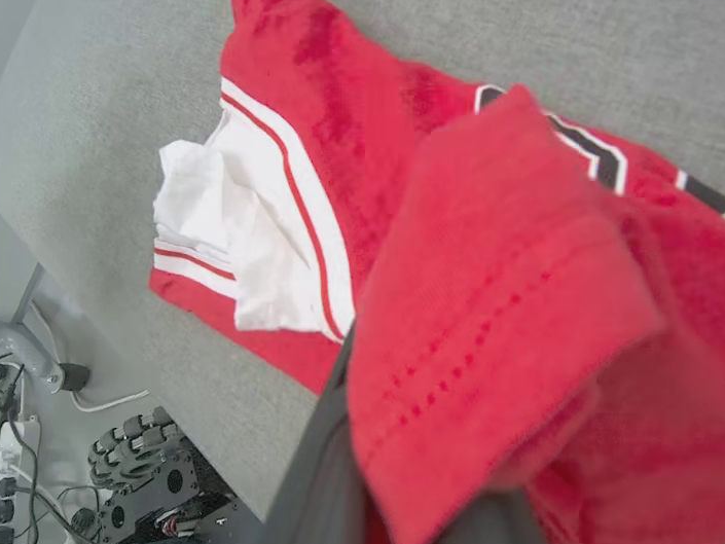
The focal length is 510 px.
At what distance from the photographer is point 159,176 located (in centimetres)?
31.8

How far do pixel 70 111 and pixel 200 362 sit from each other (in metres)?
0.253

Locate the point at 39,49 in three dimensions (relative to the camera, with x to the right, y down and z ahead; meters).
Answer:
(-0.291, -0.201, 0.469)

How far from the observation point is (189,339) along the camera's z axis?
0.290 metres

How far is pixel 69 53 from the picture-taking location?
0.426 meters

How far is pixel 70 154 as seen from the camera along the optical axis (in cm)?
39.6

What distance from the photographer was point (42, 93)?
1.456 ft

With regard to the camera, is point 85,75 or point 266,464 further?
point 85,75

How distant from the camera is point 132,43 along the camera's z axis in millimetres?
366

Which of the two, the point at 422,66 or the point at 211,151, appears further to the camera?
the point at 211,151

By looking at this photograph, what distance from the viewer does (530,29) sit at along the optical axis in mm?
198

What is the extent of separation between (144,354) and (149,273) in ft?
0.166

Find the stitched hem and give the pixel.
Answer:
(460, 371)

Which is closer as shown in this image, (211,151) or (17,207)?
(211,151)

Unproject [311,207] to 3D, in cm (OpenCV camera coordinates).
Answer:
(-2.1, -2.8, 21.7)

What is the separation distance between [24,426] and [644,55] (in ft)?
3.890

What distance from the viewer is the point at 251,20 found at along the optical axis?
9.28 inches

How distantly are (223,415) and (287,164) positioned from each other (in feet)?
0.450
